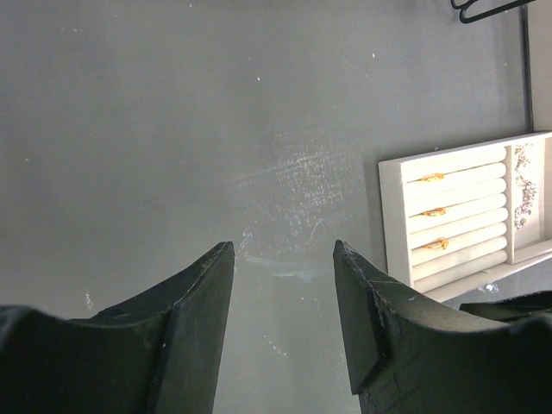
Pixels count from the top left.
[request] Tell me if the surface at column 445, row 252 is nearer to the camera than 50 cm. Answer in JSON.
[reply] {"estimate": true}
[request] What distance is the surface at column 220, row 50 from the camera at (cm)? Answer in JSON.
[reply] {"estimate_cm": 23.2}
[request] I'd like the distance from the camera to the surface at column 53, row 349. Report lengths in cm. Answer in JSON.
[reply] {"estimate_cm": 4.0}
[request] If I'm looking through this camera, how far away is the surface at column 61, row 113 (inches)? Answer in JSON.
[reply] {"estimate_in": 7.9}
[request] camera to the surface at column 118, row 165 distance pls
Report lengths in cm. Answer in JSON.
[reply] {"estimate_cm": 21.7}
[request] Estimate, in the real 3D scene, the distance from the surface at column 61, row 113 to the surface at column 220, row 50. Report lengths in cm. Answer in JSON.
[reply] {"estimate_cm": 10.9}
